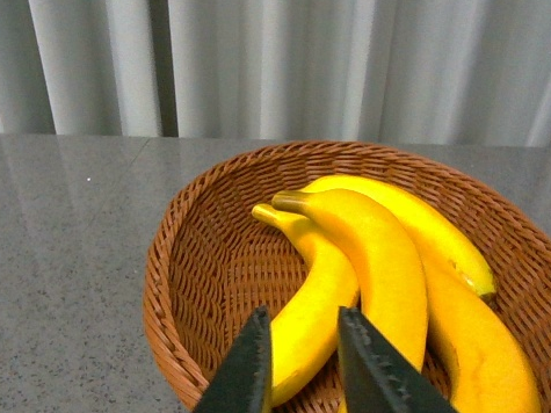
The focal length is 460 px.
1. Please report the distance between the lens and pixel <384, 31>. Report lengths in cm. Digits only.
58.0
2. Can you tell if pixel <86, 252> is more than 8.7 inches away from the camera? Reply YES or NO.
YES
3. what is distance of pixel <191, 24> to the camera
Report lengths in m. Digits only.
0.572
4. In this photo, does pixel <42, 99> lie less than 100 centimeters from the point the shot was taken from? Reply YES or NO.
YES
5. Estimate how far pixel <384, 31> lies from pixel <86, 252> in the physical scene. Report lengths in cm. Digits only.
43.6
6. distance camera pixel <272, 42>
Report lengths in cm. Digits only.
58.3
